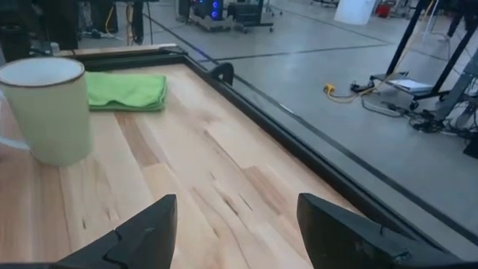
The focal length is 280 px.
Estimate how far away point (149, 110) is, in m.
0.512
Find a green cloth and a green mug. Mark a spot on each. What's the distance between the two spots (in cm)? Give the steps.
Green cloth: at (127, 92), depth ~ 53.7 cm
Green mug: at (47, 99), depth ~ 31.1 cm
Offset across the image ~ 6.2 cm
Depth offset = 53.7 - 31.1 = 22.6 cm
Total distance = sqrt(offset across the image**2 + depth offset**2) = sqrt(6.2**2 + 22.6**2) = 23.4 cm
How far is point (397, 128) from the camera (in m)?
2.376
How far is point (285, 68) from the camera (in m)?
3.327
